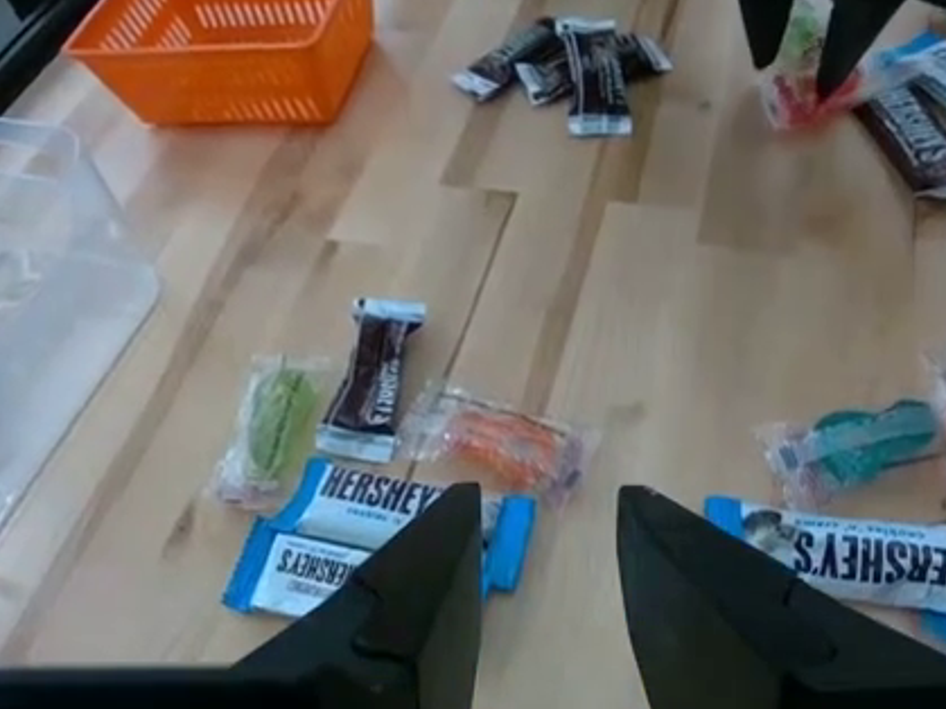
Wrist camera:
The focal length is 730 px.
Relative to the gripper, the dark candy bar at (942, 174) is on the right.
In the wrist camera image, the vertical offset of the dark candy bar at (942, 174) from the gripper's pointing line is 3.5 cm up.
Only counting the approach direction, the dark candy bar at (942, 174) is forward of the fingertip plane by 22.7 cm.
